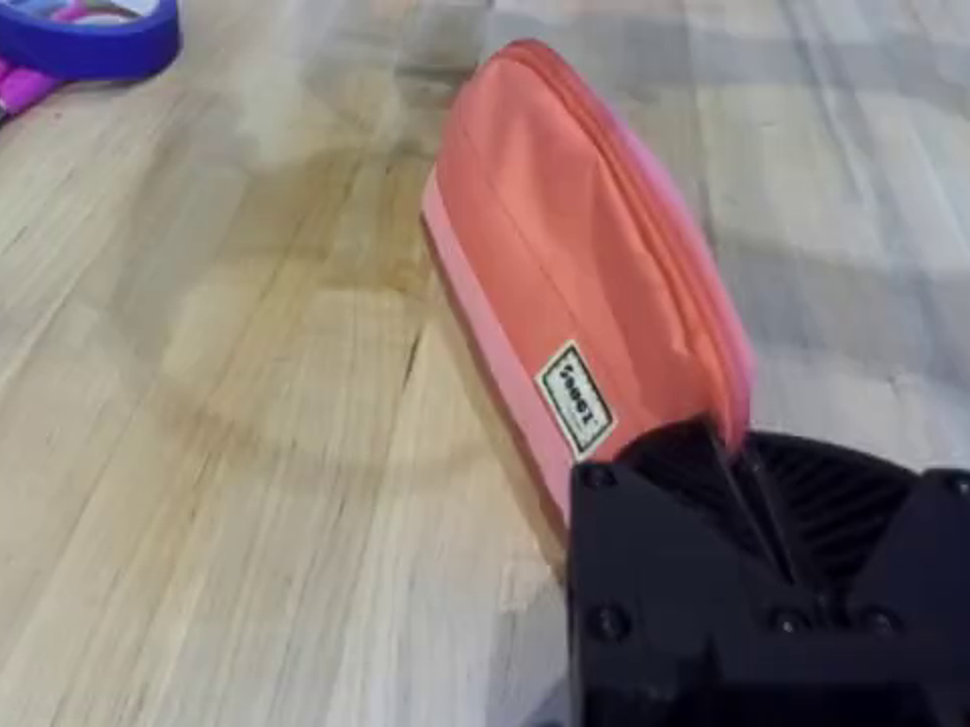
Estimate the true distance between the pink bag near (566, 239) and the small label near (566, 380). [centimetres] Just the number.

4

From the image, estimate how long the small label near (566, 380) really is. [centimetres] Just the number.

3

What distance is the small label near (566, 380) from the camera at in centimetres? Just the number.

22

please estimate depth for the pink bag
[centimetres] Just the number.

22

